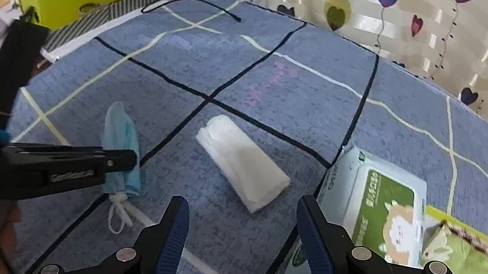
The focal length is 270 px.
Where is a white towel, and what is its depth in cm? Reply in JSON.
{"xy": [257, 179], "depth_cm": 24.0}
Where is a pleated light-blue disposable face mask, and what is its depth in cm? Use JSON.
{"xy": [119, 134], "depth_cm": 22.7}
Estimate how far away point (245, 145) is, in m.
0.26
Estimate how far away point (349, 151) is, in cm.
23.3
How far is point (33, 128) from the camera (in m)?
0.27
